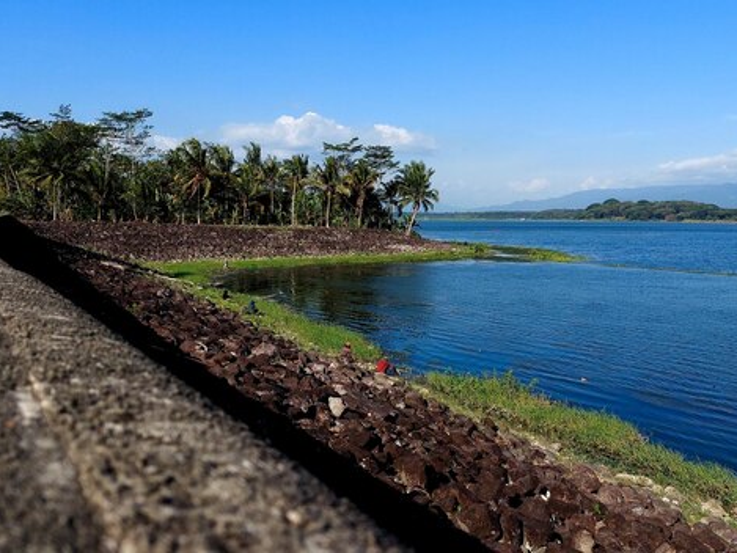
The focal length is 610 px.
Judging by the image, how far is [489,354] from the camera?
20845mm

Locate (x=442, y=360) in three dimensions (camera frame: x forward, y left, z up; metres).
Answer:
(19.78, -2.40, -2.72)

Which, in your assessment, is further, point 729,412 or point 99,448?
point 729,412

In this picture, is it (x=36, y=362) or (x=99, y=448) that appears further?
(x=36, y=362)

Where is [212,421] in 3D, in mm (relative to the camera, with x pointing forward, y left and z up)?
(4409, 1107, -1037)

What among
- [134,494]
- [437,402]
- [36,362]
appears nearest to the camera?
[134,494]

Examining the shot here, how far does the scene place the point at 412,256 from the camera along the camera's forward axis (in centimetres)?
6432

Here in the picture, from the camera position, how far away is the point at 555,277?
4832 centimetres

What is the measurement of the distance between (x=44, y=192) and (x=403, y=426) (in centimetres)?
6648

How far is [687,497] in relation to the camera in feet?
32.9

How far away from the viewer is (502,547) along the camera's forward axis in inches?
295

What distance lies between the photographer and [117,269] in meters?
25.4

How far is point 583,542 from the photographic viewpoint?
309 inches

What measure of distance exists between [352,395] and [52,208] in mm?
63027

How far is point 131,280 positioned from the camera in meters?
22.9

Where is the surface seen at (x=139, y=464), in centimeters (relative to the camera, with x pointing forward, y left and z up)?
(355, 131, -108)

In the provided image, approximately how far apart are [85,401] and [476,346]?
18833 millimetres

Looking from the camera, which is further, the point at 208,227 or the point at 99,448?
the point at 208,227

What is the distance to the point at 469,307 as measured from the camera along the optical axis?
103 feet

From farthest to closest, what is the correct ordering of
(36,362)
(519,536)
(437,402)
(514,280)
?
(514,280), (437,402), (519,536), (36,362)

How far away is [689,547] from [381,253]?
58.3 m

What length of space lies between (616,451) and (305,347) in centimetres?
949

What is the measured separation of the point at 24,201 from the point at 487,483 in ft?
212
